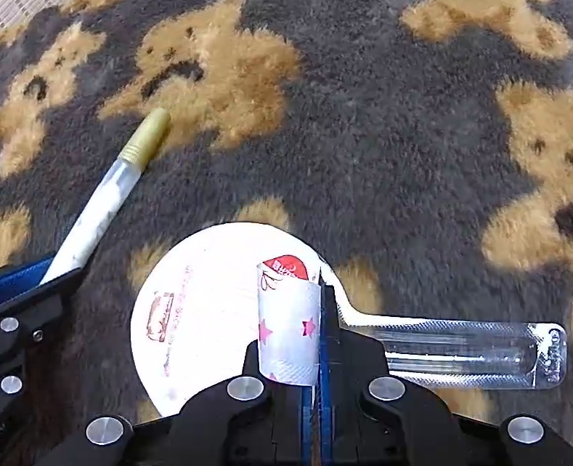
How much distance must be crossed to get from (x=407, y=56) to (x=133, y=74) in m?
0.153

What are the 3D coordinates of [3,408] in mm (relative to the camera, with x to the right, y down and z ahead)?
(-82, 53, 104)

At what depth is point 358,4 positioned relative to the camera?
0.725 feet

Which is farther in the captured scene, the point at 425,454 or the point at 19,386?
the point at 19,386

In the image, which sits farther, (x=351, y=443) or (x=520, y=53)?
(x=520, y=53)

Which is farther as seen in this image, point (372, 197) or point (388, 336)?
point (372, 197)

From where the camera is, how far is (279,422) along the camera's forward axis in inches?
3.13

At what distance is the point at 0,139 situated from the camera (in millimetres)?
245

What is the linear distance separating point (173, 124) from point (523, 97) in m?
0.162

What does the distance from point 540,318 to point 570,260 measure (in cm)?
2.4

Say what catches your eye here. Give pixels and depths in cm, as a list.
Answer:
- blanket (454,149): 16.3 cm
- stick packet (290,331): 9.3 cm

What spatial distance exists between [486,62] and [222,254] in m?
0.146

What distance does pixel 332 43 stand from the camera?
0.684 ft

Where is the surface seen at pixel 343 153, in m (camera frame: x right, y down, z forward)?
(0.022, -0.031, 0.174)

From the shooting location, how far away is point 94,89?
9.47 inches

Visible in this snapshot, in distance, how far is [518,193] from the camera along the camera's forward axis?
0.147 meters

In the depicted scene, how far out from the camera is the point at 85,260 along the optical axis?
17.7cm

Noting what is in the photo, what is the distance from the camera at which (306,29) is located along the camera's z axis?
0.720 ft
